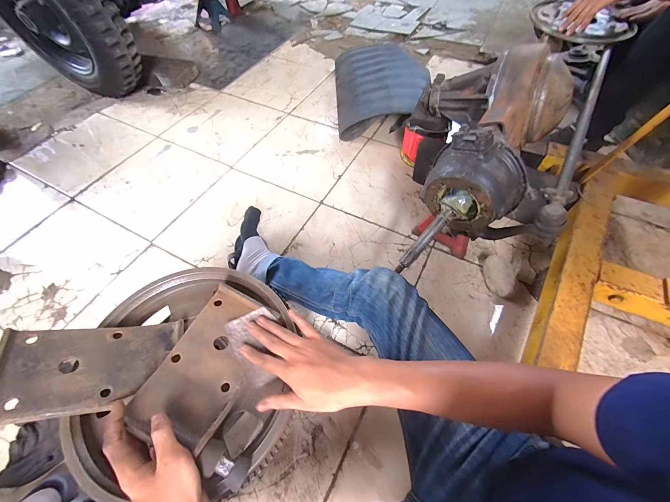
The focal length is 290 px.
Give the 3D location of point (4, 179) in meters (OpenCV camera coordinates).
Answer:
(-1.258, -0.273, 1.120)

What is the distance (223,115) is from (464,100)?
3.360ft

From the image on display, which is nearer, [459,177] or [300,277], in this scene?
[459,177]

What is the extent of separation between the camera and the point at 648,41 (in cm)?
86.2

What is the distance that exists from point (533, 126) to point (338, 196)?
1.948ft

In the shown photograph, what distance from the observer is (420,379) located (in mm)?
342

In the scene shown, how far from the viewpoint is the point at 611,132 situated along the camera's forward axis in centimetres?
114.2

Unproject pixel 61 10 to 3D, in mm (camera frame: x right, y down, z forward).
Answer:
(-983, -866, 1057)

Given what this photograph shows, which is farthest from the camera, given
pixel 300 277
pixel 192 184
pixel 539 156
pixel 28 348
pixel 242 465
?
pixel 192 184

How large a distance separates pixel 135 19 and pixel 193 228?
1.851 m

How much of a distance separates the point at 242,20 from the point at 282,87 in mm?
887

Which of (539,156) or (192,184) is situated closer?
(539,156)

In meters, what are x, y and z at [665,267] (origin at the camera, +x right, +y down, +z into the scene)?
(0.970, 0.047, 0.860)

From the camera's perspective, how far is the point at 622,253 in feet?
2.939

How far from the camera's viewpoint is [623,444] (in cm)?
23.7

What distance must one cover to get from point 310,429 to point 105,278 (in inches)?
29.77

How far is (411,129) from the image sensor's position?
103.6 cm

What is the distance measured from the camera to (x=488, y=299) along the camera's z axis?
0.830m

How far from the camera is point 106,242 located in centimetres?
96.7

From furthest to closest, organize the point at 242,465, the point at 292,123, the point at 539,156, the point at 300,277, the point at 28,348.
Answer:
the point at 292,123
the point at 539,156
the point at 300,277
the point at 28,348
the point at 242,465

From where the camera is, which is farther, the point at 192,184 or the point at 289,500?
the point at 192,184

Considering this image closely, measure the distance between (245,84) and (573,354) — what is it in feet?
5.395

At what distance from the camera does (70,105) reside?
1.403 meters
